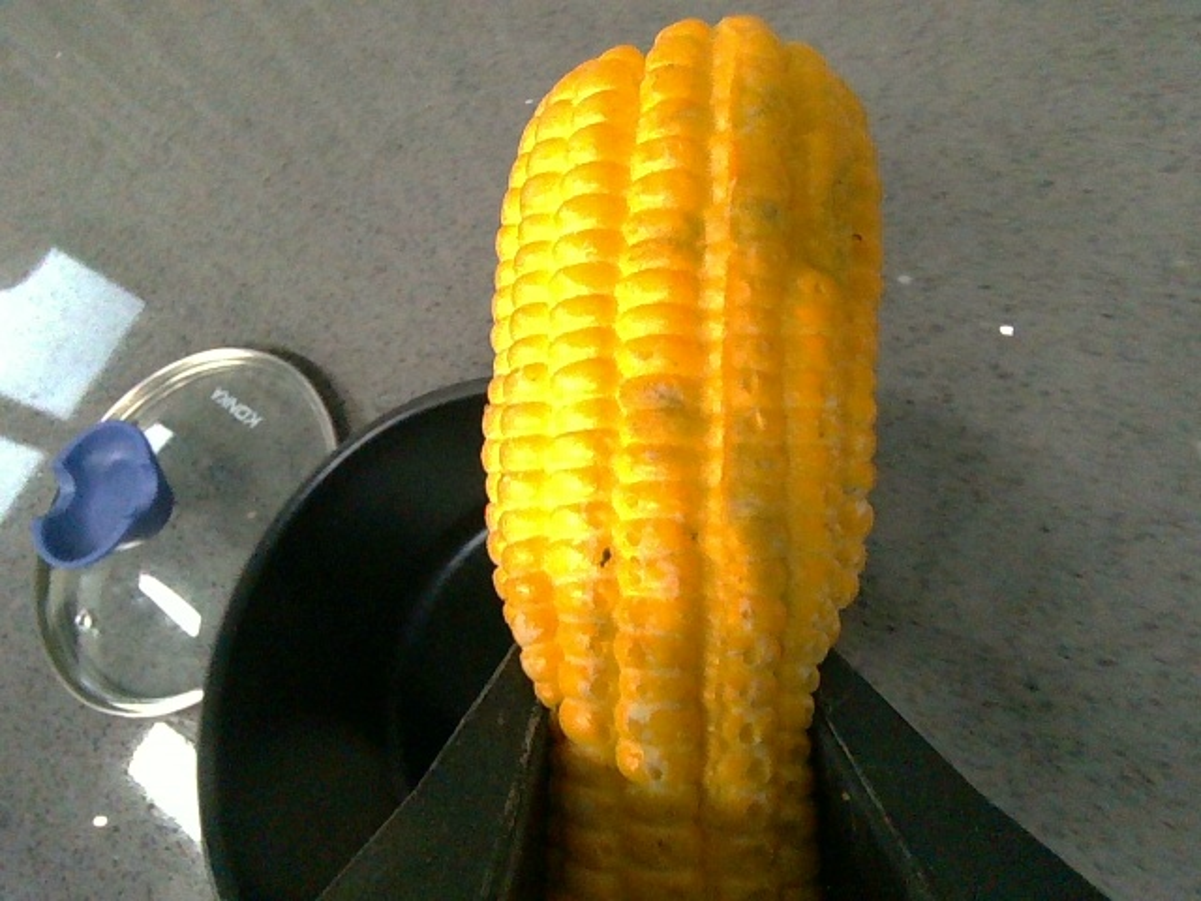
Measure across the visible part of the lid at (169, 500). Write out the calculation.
Physical span: about 17.0 cm
Edge pixels: (70, 687), (250, 349)
Span in pixels = sqrt((250 - 70)^2 + (687 - 349)^2) = 383 px
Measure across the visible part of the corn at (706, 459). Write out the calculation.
Physical span: about 4.4 cm
Edge pixels: (485, 451), (872, 466)
Span in pixels = sqrt((872 - 485)^2 + (466 - 451)^2) = 387 px
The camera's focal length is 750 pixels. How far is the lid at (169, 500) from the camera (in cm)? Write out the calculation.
Depth = focal length * physical span / span in pixels = 750 * 17.0 / 383 = 33.3 cm
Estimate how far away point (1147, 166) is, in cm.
26.0
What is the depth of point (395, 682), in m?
0.275
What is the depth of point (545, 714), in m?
0.077
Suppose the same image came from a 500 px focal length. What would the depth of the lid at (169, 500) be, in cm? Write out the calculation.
Depth = focal length * physical span / span in pixels = 500 * 17.0 / 383 = 22.2 cm
